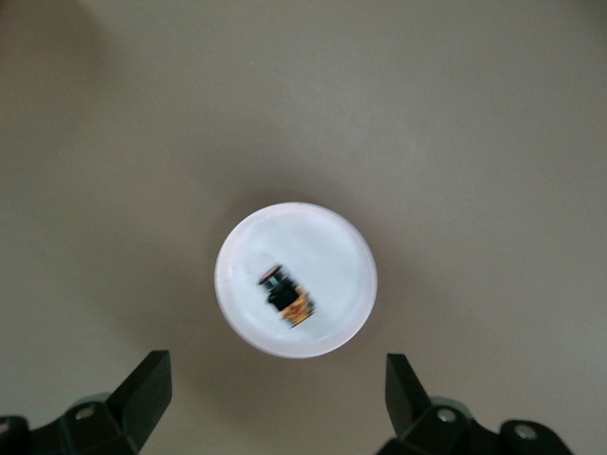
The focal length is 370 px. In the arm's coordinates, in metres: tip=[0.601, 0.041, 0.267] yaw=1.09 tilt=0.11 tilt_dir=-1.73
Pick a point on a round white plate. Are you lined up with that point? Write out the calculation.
Round white plate: pixel (323, 253)
Where the gripper would land: (318, 246)
Error right in the picture ≈ 0.006 m
Error up in the picture ≈ -0.008 m
Picture right, in the arm's axes = (cos(yaw), sin(yaw)) = (cos(1.09), sin(1.09)) = (0.462, 0.887)
Picture up, in the arm's axes = (-sin(yaw), cos(yaw)) = (-0.887, 0.462)
Move = error right × picture right + error up × picture up = 0.006 × (0.462, 0.887) + (-0.008) × (-0.887, 0.462) = (0.010, 0.002) m
New position = tip + move = (0.601, 0.041) + (0.010, 0.002) = (0.611, 0.043) m
Distance to move = √(0.010² + 0.002²) = 0.010 m
Lined up (within 0.02 m)? 0.010 < 0.02, so yes
